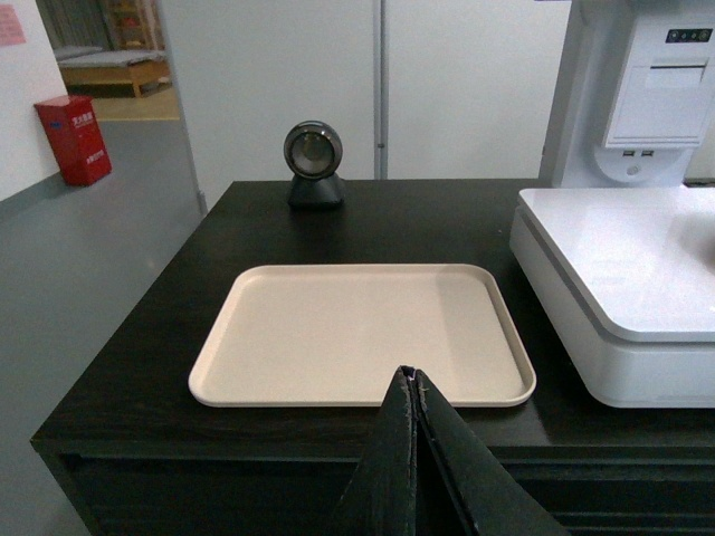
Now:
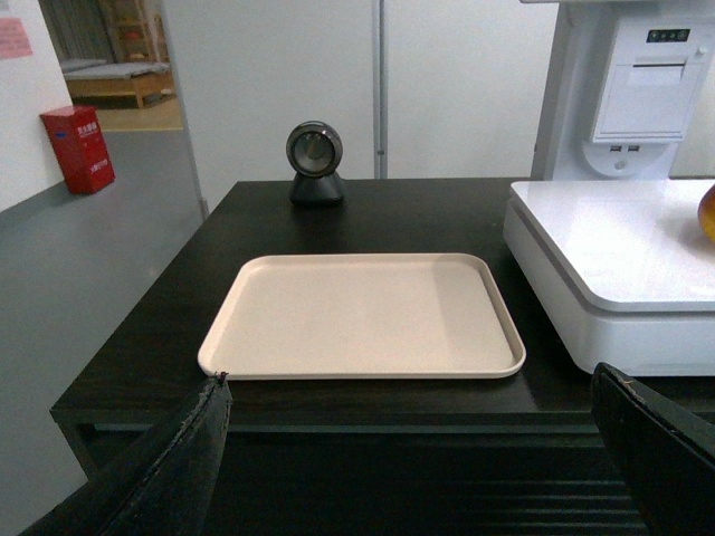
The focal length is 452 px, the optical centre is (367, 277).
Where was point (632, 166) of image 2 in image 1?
[646, 172]
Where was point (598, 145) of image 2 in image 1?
[610, 150]
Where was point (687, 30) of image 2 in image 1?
[709, 30]
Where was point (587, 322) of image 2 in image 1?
[603, 350]
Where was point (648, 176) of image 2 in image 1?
[662, 183]
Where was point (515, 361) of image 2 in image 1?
[525, 388]
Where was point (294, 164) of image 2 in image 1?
[292, 166]
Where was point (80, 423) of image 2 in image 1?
[64, 454]
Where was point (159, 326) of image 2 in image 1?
[149, 344]
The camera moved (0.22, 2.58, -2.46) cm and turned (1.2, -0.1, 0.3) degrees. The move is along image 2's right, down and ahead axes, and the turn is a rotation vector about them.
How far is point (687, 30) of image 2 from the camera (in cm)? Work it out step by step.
Match in image 1: (709, 30)
Lens distortion: small
With the camera's turn undone = (709, 30) rotated by (-1.2, 0.1, -0.3) degrees = (705, 40)
Shift in x = 705 - 687 = 18 px
Pixels from centre = 705 - 367 = 338 px
Depth = (focal length × move right - pixels from centre × move ahead) / shift = (452 × 0.22 - 338 × (-2.46)) / 18 = (99.44 - (-831.48)) / 18 = 930.92 / 18 = 51.7 cm
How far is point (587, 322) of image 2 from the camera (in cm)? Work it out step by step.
Match in image 1: (603, 350)
Lens distortion: small
With the camera's turn undone = (603, 350) rotated by (-1.2, 0.1, -0.3) degrees = (605, 359)
Shift in y = 359 - 322 = 37 px
Pixels from centre = 359 - 277 = 82 px
Depth = (focal length × move down - pixels from centre × move ahead) / shift = (452 × 2.58 - 82 × (-2.46)) / 37 = (1166.16 - (-201.72)) / 37 = 1367.88 / 37 = 37.0 cm
